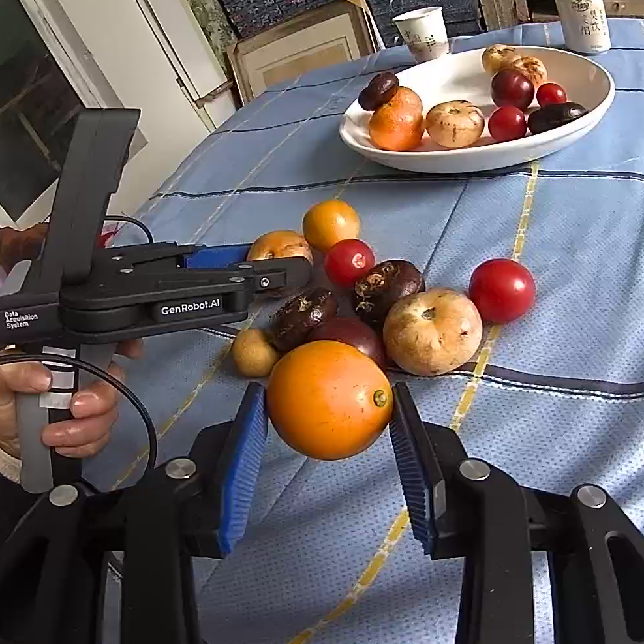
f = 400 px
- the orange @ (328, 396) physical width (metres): 0.036
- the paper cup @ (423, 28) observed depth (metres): 0.445
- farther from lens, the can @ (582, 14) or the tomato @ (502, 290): can
